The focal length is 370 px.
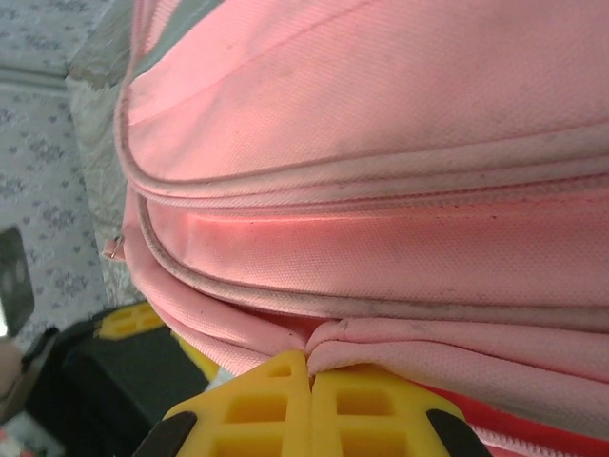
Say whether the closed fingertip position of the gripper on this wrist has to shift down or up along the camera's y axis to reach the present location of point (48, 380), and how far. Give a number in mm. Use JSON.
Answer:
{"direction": "down", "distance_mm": 26}

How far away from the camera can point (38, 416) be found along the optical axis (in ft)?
0.438

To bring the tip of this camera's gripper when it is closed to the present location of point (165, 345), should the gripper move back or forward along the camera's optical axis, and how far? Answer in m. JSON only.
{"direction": "forward", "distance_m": 0.075}

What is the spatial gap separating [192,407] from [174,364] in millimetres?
117

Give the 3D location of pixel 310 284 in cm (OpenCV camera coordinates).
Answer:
(0.1, 1.4, 9.5)

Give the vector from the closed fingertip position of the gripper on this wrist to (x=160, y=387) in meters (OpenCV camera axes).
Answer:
(-0.068, 0.037, 0.075)

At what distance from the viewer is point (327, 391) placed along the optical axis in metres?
0.070

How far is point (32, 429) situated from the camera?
13.1cm

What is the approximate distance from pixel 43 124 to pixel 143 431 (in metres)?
0.654

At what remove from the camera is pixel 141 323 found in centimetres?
17.7

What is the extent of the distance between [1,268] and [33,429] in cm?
6.4

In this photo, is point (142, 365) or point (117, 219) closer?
point (142, 365)

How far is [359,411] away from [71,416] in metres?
0.136

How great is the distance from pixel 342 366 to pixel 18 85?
0.762 m

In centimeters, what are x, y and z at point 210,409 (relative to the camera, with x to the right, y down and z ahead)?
(-1.7, 3.2, 6.5)

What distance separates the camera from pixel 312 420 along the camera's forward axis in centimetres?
6.1

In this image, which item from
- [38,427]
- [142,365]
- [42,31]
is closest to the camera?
[38,427]

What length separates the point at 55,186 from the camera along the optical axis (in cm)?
63.0

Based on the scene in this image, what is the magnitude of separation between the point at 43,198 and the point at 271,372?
69.4cm

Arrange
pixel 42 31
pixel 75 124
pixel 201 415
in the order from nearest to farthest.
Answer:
pixel 201 415, pixel 42 31, pixel 75 124

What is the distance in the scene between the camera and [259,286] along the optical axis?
0.341ft

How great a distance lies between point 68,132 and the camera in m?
0.655

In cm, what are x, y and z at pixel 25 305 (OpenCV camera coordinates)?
(-11.9, 3.2, 15.6)

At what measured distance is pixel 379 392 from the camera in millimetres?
71

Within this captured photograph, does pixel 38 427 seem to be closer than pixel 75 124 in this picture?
Yes

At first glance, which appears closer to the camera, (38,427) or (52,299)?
(38,427)

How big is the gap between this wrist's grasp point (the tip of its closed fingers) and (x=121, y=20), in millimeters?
535
